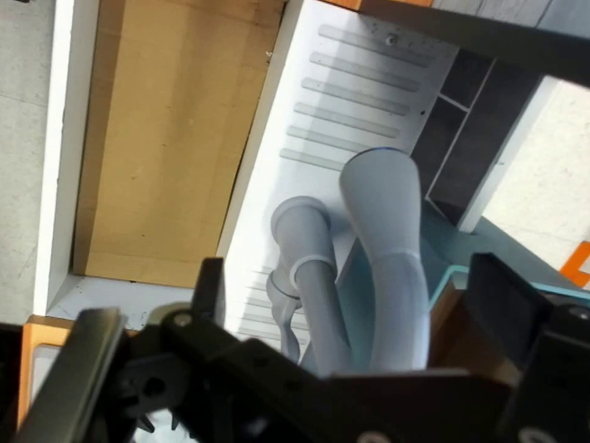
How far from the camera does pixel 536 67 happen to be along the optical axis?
5.63 inches

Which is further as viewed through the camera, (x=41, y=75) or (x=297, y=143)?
(x=41, y=75)

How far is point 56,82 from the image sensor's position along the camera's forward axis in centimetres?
32.2

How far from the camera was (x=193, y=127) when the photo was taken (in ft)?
1.42

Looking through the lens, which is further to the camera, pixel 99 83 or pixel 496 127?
pixel 99 83

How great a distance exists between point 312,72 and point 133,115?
0.18 meters

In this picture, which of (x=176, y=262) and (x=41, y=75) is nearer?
(x=176, y=262)

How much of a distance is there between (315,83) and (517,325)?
0.24 metres

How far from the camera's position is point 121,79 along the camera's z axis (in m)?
0.39

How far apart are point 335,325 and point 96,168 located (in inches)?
11.42

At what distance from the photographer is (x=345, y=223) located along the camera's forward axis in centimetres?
38.2

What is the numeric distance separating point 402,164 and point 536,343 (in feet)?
0.42

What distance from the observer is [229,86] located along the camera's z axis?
422mm

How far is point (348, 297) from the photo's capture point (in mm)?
329

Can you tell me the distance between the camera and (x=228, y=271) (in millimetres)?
401

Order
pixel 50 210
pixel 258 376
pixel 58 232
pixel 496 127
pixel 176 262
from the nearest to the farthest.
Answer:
pixel 258 376
pixel 496 127
pixel 50 210
pixel 58 232
pixel 176 262

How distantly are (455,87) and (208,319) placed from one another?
0.27 metres

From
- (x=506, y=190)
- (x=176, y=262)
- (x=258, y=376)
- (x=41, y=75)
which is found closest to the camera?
(x=258, y=376)

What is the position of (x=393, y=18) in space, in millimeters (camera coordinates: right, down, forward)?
(53, -109, 246)

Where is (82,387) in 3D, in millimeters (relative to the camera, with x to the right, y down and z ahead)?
(-42, 33, 87)

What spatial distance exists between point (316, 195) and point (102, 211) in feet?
0.74

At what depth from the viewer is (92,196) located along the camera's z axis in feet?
1.44

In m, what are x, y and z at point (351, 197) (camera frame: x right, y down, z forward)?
(0.026, -0.011, 0.216)
